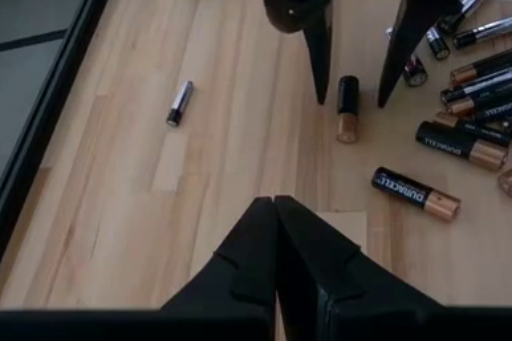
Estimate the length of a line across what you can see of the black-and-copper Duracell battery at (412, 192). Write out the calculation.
Physical size: about 4.9 cm
Opposite edges: (373, 176), (458, 212)
Apparent size = sqrt((458 - 373)^2 + (212 - 176)^2) = 92 px
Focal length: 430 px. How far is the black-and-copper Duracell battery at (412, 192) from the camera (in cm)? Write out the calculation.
Distance = focal length * physical size / apparent size = 430 * 4.9 / 92 = 22.9 cm
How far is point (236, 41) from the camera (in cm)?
38.3
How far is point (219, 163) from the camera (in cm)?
32.2
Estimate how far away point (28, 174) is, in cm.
39.0
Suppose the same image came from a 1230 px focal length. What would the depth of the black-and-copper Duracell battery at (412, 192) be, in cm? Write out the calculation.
Distance = focal length * physical size / apparent size = 1230 * 4.9 / 92 = 65.5 cm
